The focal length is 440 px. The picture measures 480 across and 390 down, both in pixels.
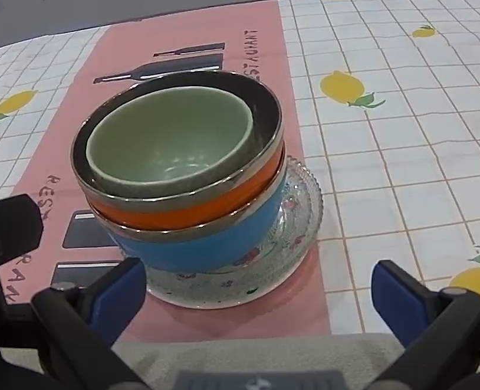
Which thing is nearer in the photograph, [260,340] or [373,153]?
[260,340]

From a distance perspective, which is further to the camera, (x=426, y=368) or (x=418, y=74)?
(x=418, y=74)

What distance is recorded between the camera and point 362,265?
0.30 meters

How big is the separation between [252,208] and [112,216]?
0.07 metres

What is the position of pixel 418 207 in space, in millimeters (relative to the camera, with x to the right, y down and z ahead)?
(140, 12, 329)

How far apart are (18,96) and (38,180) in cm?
21.4

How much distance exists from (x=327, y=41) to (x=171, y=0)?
4.439 ft

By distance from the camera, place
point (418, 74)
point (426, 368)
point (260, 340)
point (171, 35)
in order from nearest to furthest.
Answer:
1. point (426, 368)
2. point (260, 340)
3. point (418, 74)
4. point (171, 35)

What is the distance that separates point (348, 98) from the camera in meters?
0.45

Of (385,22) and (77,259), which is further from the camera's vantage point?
(385,22)

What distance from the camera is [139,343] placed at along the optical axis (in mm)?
268

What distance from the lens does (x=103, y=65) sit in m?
0.58

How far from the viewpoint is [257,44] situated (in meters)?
0.56

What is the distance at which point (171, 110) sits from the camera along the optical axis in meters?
0.27

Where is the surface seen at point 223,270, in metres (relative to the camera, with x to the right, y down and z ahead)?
(-0.010, 0.048, 0.277)

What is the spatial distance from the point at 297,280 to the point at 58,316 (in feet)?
0.76

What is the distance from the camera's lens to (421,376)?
0.201 ft

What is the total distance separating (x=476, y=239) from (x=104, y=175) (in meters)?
0.26

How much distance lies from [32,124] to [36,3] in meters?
1.51

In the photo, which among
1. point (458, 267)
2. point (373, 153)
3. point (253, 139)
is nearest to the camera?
point (253, 139)

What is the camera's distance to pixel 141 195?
0.716 ft

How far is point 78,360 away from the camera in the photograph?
6.7cm

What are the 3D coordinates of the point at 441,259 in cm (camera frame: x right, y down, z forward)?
(14.3, 4.8, 29.2)
